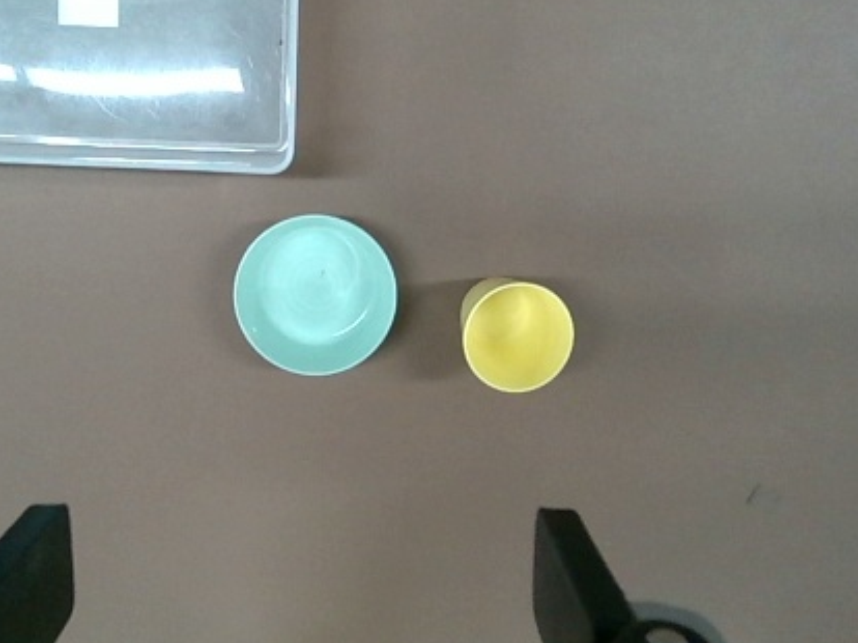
How far ahead of your fingertips is the cup at column 519, row 332, counting only the way the gripper faces (millimeters)? Digits only.
417
Horizontally speaking, is the cup at column 519, row 332 right of the tool tip? Yes or no?
Yes.
